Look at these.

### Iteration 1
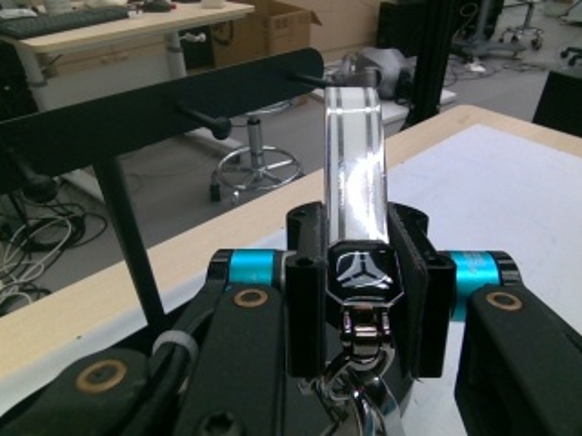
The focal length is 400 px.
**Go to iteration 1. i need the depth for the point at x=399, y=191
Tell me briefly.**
Its depth is about 17.7 inches.


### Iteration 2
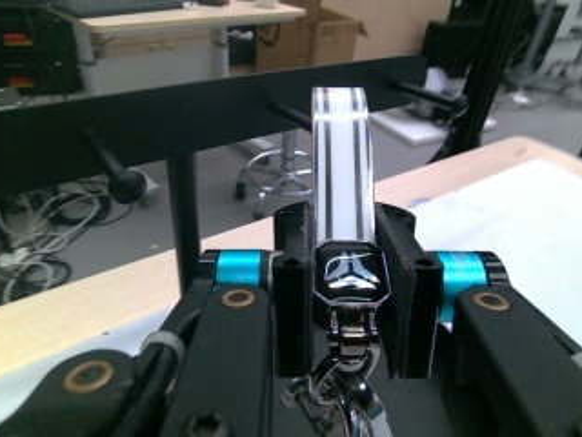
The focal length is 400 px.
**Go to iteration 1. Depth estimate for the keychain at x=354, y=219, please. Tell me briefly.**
It's about 3.7 inches away.

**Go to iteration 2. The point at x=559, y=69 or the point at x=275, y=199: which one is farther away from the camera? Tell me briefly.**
The point at x=559, y=69 is deeper.


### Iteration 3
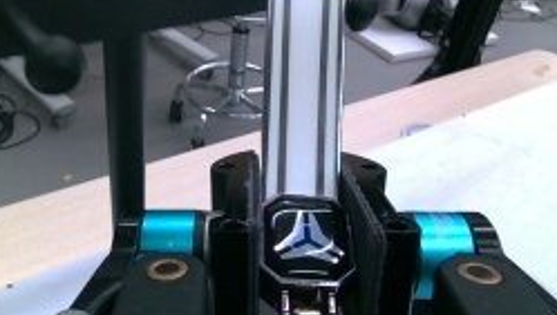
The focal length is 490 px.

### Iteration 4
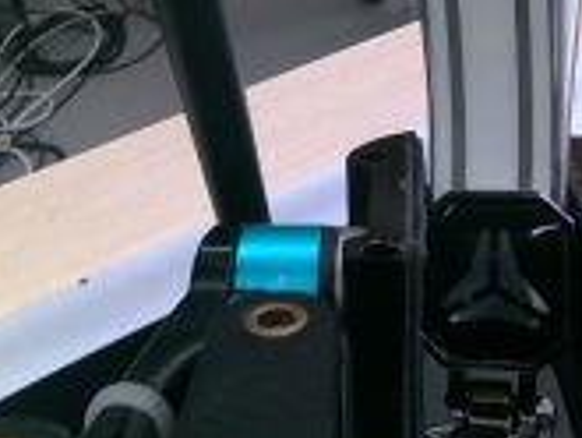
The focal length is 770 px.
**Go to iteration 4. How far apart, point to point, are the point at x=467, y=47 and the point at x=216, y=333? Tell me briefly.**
approx 1.9 inches

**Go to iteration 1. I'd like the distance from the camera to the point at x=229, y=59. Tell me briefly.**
Maybe 87.6 inches.

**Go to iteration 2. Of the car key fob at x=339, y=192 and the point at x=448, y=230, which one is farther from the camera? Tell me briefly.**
That's the point at x=448, y=230.

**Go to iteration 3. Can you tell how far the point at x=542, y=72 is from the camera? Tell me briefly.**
24.8 inches from the camera.

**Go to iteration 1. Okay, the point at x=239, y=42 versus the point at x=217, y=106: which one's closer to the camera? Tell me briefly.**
The point at x=217, y=106 is nearer the lens.

